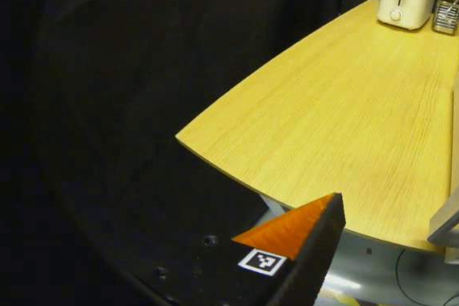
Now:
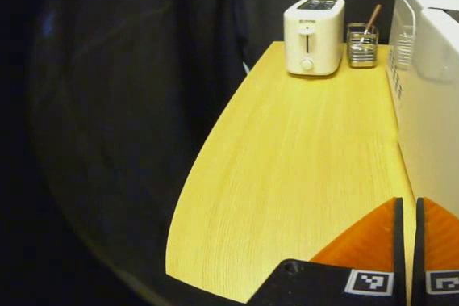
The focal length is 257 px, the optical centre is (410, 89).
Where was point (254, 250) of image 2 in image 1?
[285, 126]
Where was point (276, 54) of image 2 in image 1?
[370, 5]
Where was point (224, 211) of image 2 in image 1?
[278, 94]
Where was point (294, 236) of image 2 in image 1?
[327, 125]
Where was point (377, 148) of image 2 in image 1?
[431, 88]
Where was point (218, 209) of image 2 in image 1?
[273, 92]
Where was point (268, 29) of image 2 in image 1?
out of view
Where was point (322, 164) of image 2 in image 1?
[379, 85]
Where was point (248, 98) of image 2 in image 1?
[337, 29]
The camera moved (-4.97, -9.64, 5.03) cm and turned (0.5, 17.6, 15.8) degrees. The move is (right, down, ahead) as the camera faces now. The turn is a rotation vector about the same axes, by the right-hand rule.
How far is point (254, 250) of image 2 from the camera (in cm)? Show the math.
In image 1: (285, 126)
Lens distortion: too large to triangulate
Depth ~ 19.8 cm
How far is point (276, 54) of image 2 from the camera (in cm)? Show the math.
In image 1: (370, 5)
Lens distortion: too large to triangulate
Depth ~ 62.4 cm
